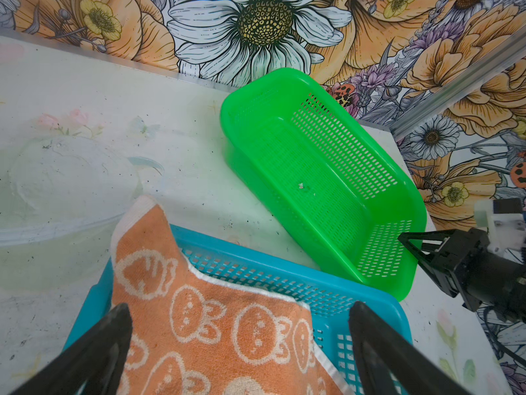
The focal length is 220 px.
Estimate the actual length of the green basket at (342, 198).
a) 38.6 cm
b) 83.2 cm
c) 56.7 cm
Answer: a
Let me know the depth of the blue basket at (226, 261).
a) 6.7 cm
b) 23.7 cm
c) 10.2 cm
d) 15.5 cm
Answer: b
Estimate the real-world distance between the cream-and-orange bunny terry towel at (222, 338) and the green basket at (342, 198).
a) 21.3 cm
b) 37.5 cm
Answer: b
